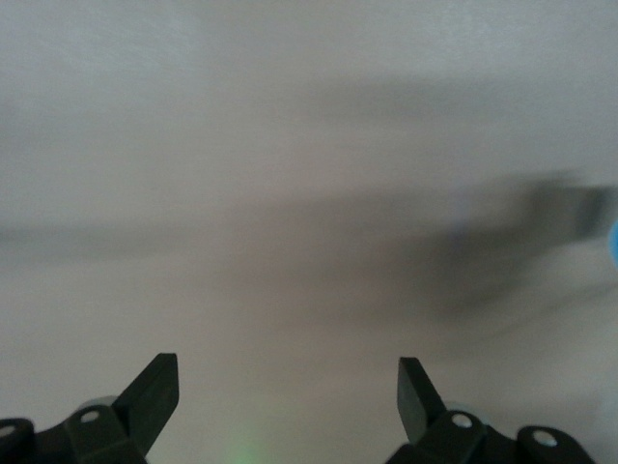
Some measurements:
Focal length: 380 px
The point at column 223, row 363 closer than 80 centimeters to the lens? Yep.
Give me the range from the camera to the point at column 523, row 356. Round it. Roughly 47 centimeters.
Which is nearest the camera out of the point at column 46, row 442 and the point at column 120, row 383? The point at column 46, row 442.
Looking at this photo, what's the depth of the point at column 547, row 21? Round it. Roughly 32 centimeters.
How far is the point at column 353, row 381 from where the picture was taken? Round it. Roughly 45 centimeters.
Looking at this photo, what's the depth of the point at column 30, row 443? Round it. Roughly 10 centimeters.
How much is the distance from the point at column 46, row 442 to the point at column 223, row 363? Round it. Roughly 33 centimeters.
